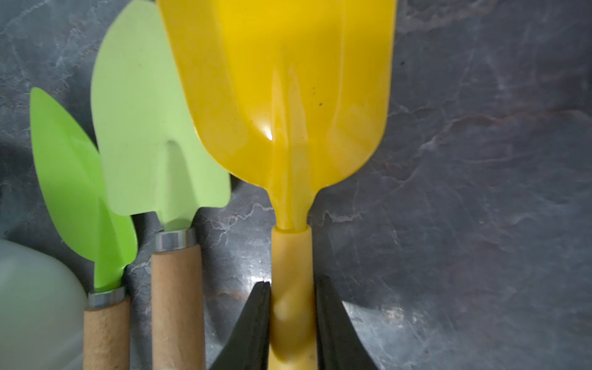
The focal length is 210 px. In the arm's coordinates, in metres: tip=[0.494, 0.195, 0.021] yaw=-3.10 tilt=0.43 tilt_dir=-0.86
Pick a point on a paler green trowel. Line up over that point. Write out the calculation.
Paler green trowel: pixel (163, 175)
Spot straight below the gripper: (292, 297)
Offset right in the picture: about -0.072 m
Offset up in the picture: about 0.050 m
Picture right, in the arm's axes = (cos(yaw), sin(yaw)) = (cos(-3.10), sin(-3.10)) = (-0.999, -0.042)
Picture up, in the arm's axes = (-sin(yaw), cos(yaw)) = (0.042, -0.999)
Move = offset right * picture right + offset up * picture up = -0.072 * (-0.999, -0.042) + 0.050 * (0.042, -0.999) = (0.074, -0.047) m
Target = tip + move = (0.494, 0.195) + (0.074, -0.047) = (0.568, 0.148) m
Distance to move = sqrt(0.074^2 + (-0.047)^2) = 0.088 m
Lined up already (within 0.02 m)? 0.088 >= 0.02, so no
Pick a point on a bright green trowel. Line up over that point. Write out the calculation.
Bright green trowel: pixel (95, 232)
Spot straight below the gripper: (292, 297)
Offset right in the picture: about -0.134 m
Offset up in the picture: about 0.014 m
Picture right, in the arm's axes = (cos(yaw), sin(yaw)) = (cos(-3.10), sin(-3.10)) = (-0.999, -0.042)
Picture up, in the arm's axes = (-sin(yaw), cos(yaw)) = (0.042, -0.999)
Move = offset right * picture right + offset up * picture up = -0.134 * (-0.999, -0.042) + 0.014 * (0.042, -0.999) = (0.134, -0.008) m
Target = tip + move = (0.494, 0.195) + (0.134, -0.008) = (0.628, 0.187) m
Distance to move = sqrt(0.134^2 + (-0.008)^2) = 0.134 m
Lined up already (within 0.02 m)? 0.134 >= 0.02, so no
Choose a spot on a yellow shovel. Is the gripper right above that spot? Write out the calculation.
Yellow shovel: pixel (284, 67)
Spot straight below the gripper: (292, 297)
Offset right in the picture: about -0.001 m
Offset up in the picture: about 0.091 m
Picture right, in the arm's axes = (cos(yaw), sin(yaw)) = (cos(-3.10), sin(-3.10)) = (-0.999, -0.042)
Picture up, in the arm's axes = (-sin(yaw), cos(yaw)) = (0.042, -0.999)
Move = offset right * picture right + offset up * picture up = -0.001 * (-0.999, -0.042) + 0.091 * (0.042, -0.999) = (0.005, -0.091) m
Target = tip + move = (0.494, 0.195) + (0.005, -0.091) = (0.499, 0.104) m
Distance to move = sqrt(0.005^2 + (-0.091)^2) = 0.091 m
Lined up (within 0.02 m)? 0.091 >= 0.02, so no
